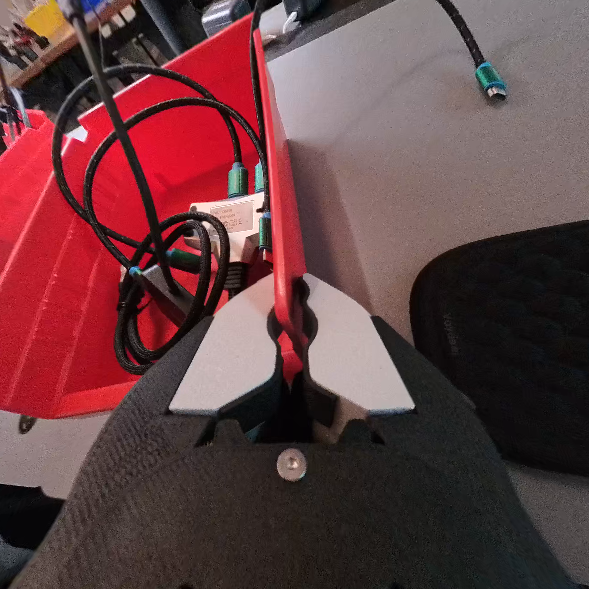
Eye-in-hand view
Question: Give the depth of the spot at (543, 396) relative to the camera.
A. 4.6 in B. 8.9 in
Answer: A

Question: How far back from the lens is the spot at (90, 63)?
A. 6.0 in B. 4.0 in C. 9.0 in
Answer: B

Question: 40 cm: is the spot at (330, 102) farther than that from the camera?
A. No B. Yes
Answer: A

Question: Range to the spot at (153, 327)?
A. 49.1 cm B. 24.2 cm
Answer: B

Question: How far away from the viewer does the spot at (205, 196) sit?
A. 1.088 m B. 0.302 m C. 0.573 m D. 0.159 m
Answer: B

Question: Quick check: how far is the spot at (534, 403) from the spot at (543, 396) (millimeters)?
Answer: 5 mm

